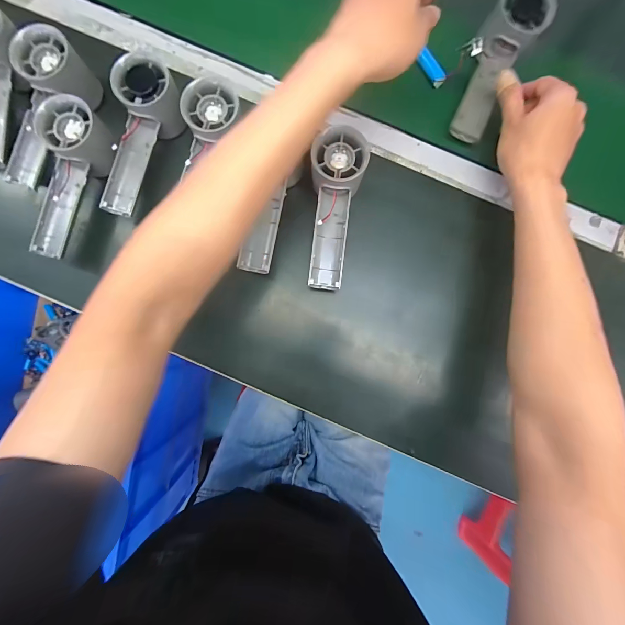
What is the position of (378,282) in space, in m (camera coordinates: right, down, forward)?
(0.121, -0.055, 0.539)

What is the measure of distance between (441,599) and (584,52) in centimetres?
112.3

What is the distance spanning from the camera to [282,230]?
0.488 m

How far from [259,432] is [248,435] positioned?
0.018 meters

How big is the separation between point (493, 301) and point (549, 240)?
0.100 meters

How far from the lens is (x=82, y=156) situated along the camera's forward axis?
0.997 ft

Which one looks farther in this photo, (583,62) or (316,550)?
(583,62)

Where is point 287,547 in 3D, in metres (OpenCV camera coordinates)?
(-0.027, 0.253, 0.317)

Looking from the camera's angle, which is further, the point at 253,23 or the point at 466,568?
the point at 253,23

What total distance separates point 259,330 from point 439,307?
31.5 cm

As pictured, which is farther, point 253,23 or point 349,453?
point 253,23

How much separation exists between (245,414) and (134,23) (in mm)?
561

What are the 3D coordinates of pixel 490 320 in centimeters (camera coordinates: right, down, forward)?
(21.6, 0.9, 35.5)

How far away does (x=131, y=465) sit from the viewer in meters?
0.433

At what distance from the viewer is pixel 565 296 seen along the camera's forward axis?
247mm

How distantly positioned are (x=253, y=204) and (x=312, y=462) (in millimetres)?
394

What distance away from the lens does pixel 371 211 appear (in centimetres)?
49.4

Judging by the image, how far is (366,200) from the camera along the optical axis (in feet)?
1.598

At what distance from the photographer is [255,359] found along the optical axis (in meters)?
0.522

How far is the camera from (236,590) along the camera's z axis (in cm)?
27.7

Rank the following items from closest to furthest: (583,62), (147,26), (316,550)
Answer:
(316,550), (147,26), (583,62)

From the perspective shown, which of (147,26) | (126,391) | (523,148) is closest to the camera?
(126,391)

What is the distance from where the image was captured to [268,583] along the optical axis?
0.965 feet
